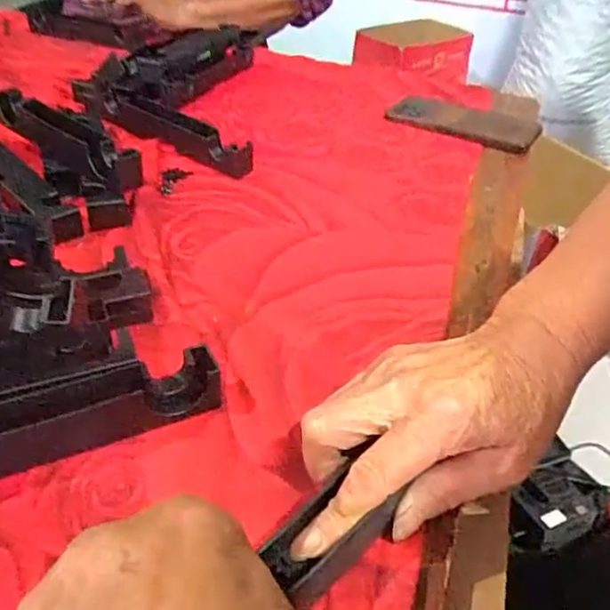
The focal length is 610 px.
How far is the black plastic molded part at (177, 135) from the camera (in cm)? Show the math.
Opposite edges: (103, 99), (253, 165)
True size ≈ 16.2 cm
Size in the image = √((253 − 103)² + (165 − 99)²) = 164 px
Distance = focal length × true size / size in the image = 610 × 16.2 / 164 = 60.3 cm
